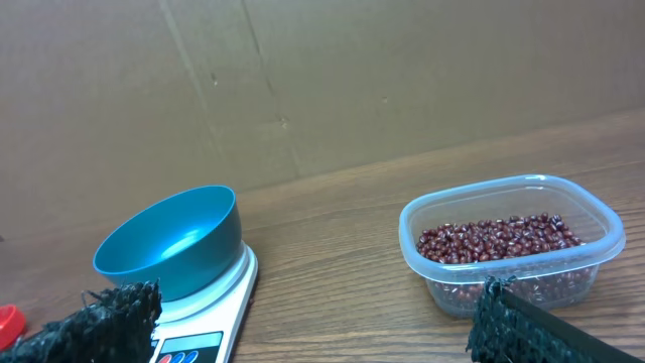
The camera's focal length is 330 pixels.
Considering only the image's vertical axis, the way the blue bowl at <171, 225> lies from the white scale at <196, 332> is up.
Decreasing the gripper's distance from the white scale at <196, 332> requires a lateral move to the left.
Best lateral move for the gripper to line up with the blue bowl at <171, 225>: left.
